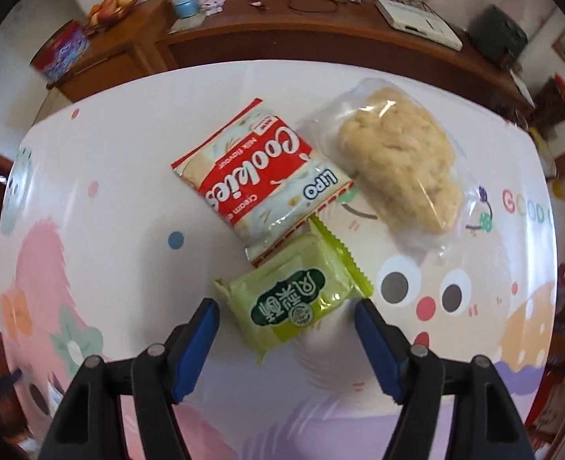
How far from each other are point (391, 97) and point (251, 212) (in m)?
0.10

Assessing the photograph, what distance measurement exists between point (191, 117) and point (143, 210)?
0.232 feet

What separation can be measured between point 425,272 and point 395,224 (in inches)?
1.38

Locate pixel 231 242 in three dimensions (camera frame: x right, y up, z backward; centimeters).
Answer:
(-2.8, -0.6, -12.7)

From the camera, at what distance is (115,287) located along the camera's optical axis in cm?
12.3

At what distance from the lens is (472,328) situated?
113 millimetres

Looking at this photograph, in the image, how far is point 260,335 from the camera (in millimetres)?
106

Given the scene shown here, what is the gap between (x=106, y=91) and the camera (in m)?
0.15

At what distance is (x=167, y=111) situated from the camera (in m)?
0.14

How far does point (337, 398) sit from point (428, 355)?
2.82 inches

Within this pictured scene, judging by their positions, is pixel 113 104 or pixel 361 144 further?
pixel 113 104

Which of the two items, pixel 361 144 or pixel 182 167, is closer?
pixel 361 144

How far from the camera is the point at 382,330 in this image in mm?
84

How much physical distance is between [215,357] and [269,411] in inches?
1.79

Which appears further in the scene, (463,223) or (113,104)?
(113,104)

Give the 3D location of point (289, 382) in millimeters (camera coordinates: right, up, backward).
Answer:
(4, -83, -112)

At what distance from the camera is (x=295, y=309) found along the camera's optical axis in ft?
0.35

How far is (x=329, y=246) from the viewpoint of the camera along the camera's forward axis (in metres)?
0.11

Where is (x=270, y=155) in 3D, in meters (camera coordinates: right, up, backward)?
(-0.006, 0.040, -0.124)

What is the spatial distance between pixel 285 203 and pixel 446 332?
5.03 inches

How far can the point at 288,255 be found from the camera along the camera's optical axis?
0.11m
